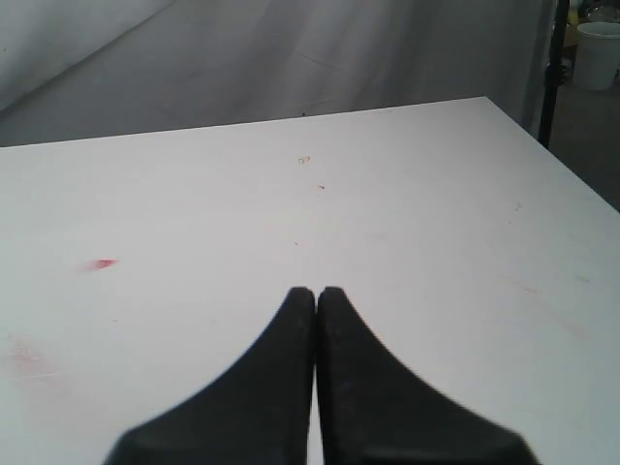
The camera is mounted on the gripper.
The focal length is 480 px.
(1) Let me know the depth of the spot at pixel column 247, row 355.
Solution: 8.4 centimeters
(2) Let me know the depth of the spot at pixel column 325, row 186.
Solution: 51.7 centimeters
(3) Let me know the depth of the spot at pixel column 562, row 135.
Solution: 211.1 centimeters
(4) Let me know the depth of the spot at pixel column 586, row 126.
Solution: 216.7 centimeters
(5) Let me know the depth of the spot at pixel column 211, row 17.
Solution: 87.3 centimeters
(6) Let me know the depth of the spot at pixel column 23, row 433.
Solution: 29.6 centimeters
